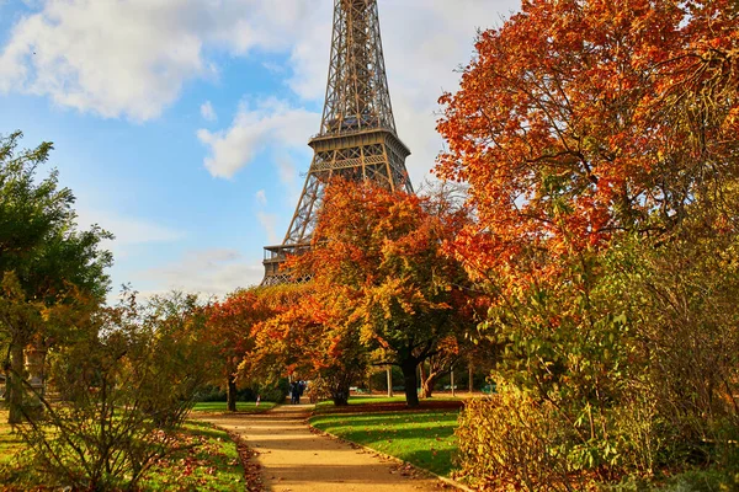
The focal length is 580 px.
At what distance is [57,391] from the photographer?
6602 mm

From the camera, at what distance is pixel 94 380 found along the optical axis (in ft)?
21.7

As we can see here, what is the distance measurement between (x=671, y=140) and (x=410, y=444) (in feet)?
25.0

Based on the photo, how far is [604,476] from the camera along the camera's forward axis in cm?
735

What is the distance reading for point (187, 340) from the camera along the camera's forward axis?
24.0ft

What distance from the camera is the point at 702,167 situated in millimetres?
6047

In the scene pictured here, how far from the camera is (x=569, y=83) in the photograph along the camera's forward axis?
1146 centimetres

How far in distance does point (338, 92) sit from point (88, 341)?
55539 mm

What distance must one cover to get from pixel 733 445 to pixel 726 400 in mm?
533

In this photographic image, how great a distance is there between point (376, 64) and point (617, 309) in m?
57.4

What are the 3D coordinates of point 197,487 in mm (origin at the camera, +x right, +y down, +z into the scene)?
(-2381, 3354, 8070)

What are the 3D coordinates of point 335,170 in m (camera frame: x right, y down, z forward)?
(-3.11, -6.97, 53.56)

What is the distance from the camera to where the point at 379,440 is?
511 inches

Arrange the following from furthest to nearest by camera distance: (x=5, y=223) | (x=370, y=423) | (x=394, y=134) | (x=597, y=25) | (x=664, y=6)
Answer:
(x=394, y=134) > (x=370, y=423) > (x=5, y=223) > (x=597, y=25) > (x=664, y=6)

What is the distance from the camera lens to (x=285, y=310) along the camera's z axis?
2547 centimetres

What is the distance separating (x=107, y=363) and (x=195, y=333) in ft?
4.01

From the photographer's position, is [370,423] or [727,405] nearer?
[727,405]

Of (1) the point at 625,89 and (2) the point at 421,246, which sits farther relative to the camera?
(2) the point at 421,246

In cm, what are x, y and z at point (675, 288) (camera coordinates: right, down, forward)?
(324, 45, 617)

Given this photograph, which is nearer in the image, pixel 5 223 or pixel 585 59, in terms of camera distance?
pixel 585 59

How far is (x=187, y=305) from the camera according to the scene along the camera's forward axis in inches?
388

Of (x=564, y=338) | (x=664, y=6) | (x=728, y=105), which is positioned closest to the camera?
(x=564, y=338)

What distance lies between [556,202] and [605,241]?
5.37 metres
